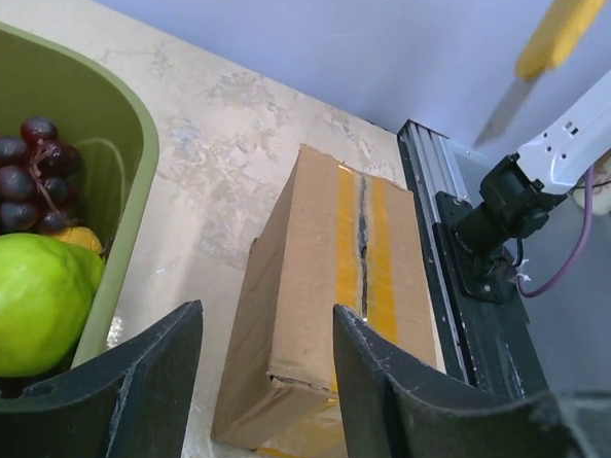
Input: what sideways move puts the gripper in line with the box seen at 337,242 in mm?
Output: 44 millimeters to the right
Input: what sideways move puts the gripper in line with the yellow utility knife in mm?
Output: 101 millimeters to the right
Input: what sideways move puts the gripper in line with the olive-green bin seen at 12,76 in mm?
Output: 162 millimeters to the left
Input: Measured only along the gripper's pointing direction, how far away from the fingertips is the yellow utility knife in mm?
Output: roughly 62 millimeters
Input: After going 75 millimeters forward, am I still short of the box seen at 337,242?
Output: yes
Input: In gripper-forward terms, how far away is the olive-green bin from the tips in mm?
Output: roughly 163 millimeters
